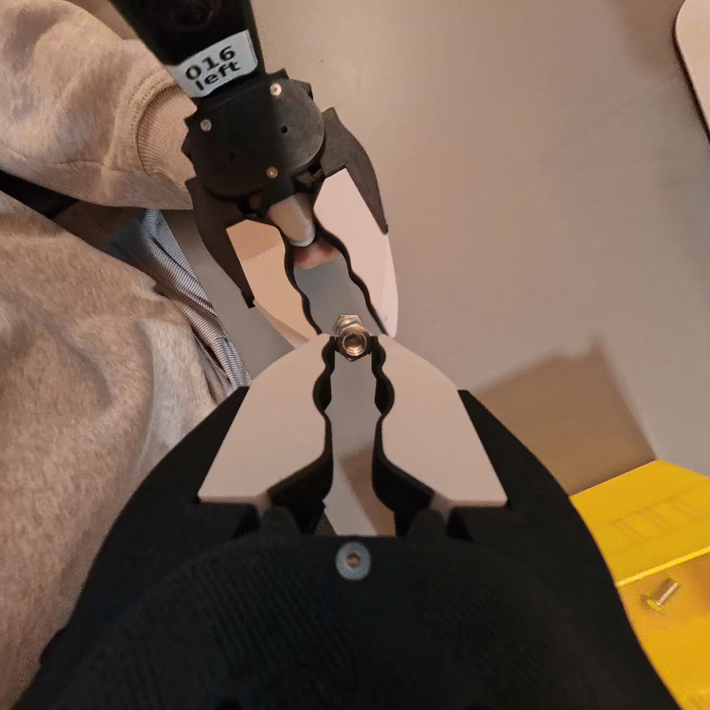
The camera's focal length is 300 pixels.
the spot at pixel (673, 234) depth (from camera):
0.277 m
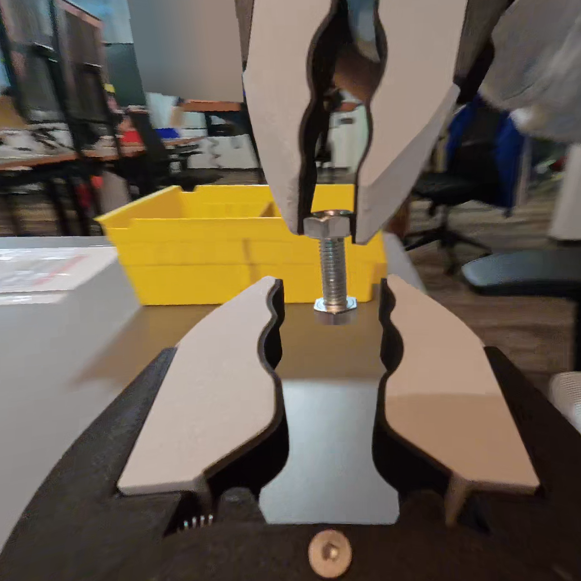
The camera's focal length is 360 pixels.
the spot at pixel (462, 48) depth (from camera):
0.105 m
